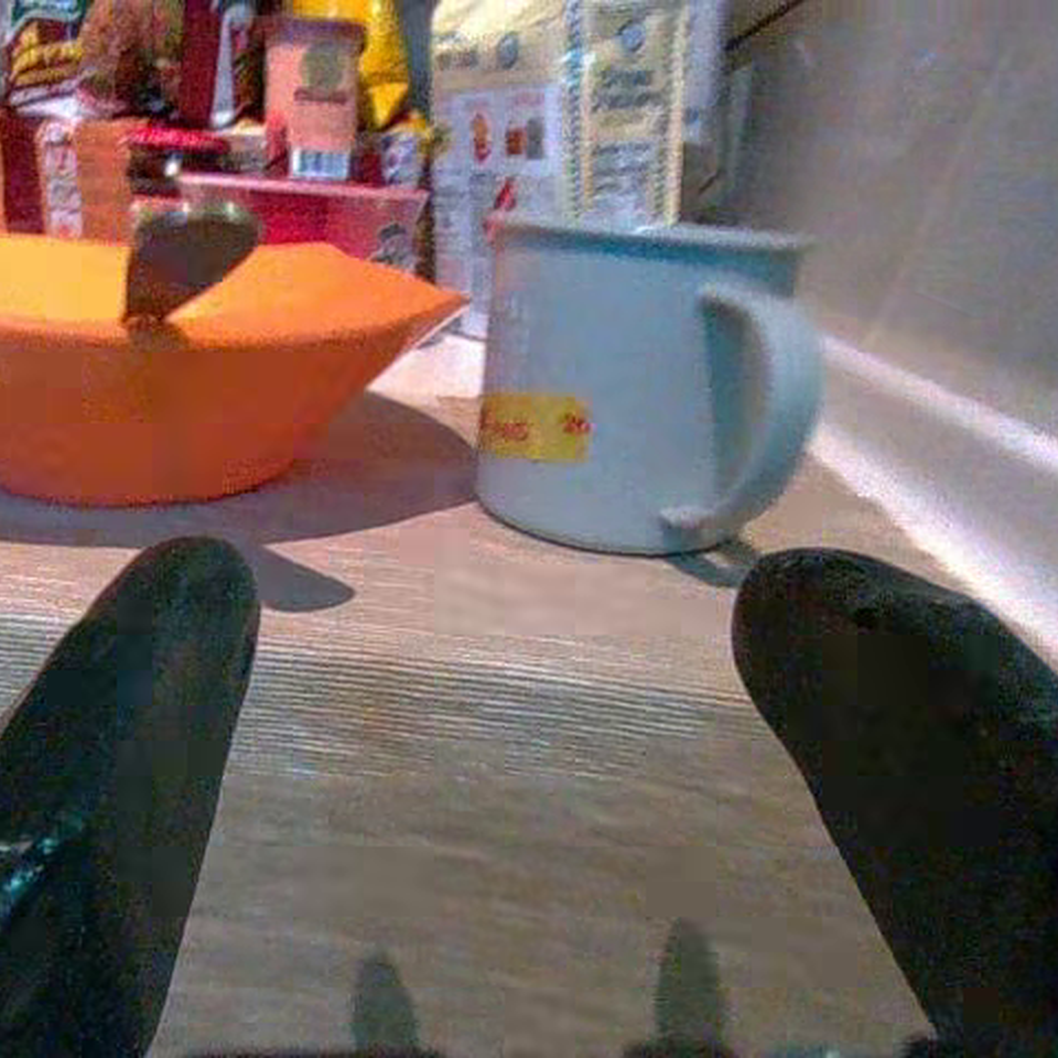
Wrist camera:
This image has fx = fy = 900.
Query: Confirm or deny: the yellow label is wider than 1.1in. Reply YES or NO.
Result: NO
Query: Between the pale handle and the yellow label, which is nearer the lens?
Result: the pale handle
